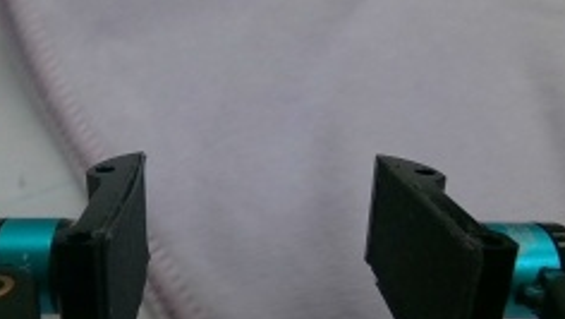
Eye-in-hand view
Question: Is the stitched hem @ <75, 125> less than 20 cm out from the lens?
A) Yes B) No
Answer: A) Yes

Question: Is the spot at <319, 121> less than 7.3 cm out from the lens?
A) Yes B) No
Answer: B) No

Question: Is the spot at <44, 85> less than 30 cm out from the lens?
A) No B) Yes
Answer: B) Yes

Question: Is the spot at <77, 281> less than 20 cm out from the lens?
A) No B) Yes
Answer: B) Yes

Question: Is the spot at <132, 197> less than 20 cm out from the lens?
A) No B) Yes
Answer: B) Yes

